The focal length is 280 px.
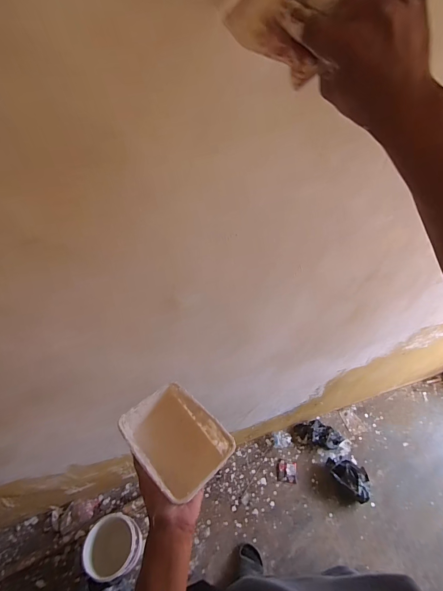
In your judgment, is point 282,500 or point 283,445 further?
point 283,445

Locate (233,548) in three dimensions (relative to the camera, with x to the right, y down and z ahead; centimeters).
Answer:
(4.7, 102.2, 112.6)

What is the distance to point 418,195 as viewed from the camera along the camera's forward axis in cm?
27.0

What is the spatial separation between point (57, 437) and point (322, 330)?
2.535 feet

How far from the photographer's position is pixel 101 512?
1.184m

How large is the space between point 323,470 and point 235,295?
3.908ft

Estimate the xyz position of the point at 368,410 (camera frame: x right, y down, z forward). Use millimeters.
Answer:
(804, 626, 1525)

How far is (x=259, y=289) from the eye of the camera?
594mm

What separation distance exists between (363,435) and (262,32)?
1677mm

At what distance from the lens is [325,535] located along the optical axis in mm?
1168

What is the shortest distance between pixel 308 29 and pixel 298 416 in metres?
1.452

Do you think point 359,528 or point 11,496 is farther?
point 359,528

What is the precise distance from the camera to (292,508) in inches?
48.55

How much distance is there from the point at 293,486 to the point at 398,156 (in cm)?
144.6

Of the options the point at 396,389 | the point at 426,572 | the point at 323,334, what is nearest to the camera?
the point at 323,334

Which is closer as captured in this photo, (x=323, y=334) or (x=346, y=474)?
(x=323, y=334)

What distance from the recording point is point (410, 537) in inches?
45.94

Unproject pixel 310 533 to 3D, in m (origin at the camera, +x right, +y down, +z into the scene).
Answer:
(0.375, 1.001, 1.172)

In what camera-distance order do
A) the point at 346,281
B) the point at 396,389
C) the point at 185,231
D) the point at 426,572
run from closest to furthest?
the point at 185,231 < the point at 346,281 < the point at 426,572 < the point at 396,389

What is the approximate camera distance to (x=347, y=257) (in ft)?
2.006

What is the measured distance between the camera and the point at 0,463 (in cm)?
69.1

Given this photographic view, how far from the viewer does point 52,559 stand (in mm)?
1061

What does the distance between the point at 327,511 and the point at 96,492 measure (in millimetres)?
1005
